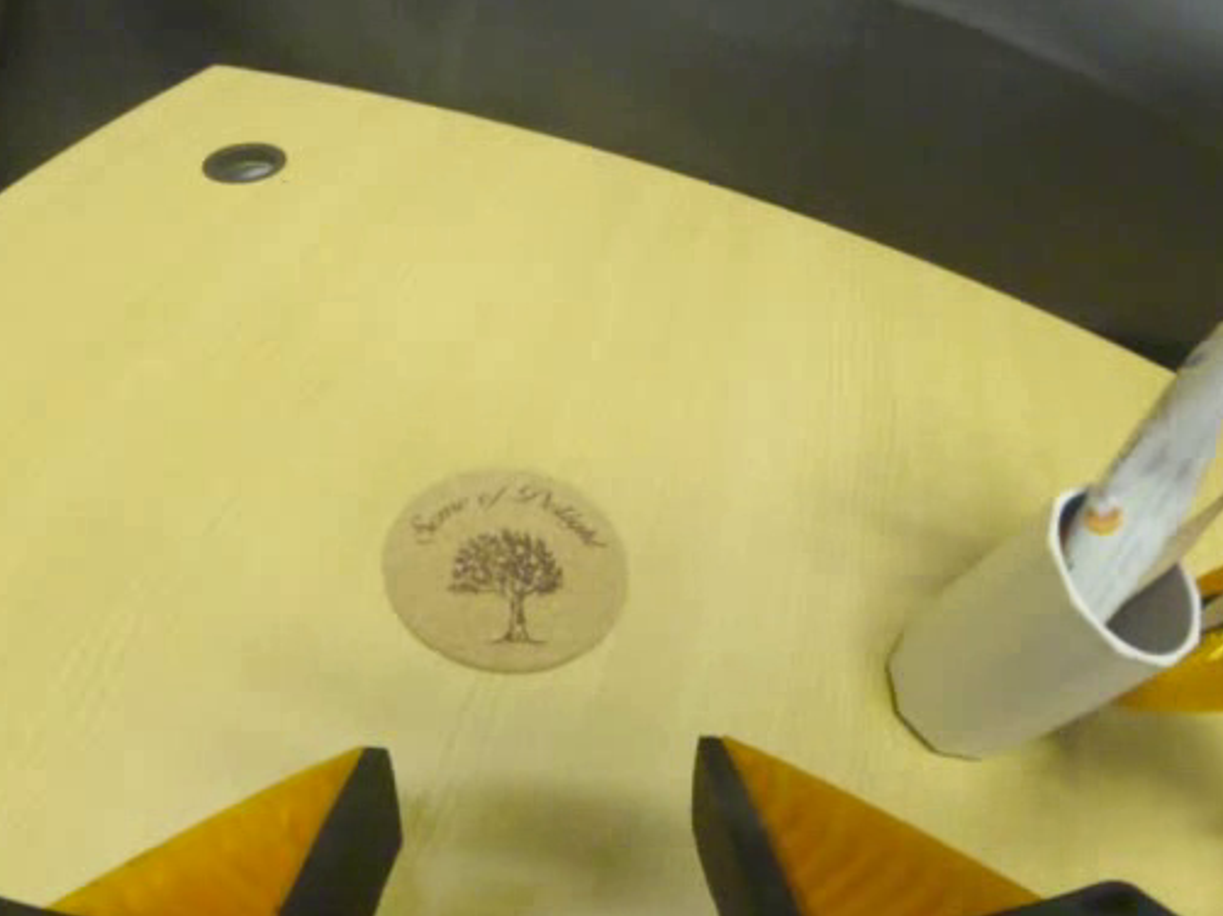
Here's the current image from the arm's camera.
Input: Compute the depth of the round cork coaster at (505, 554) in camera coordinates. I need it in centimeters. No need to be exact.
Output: around 31 centimeters
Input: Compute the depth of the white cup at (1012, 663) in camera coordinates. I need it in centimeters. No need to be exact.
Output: around 23 centimeters
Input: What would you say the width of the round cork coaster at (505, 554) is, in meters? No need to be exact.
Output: around 0.10 meters
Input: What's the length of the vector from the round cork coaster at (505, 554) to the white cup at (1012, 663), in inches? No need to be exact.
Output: around 8 inches
